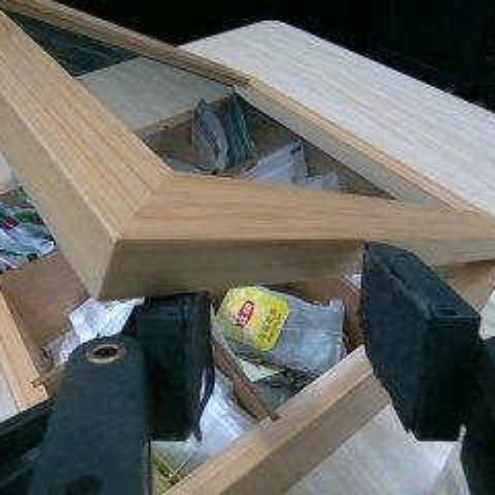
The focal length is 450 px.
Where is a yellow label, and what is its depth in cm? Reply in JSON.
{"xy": [252, 314], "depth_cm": 22.0}
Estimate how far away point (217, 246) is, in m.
0.079
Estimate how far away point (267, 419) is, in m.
0.171
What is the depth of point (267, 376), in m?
0.210
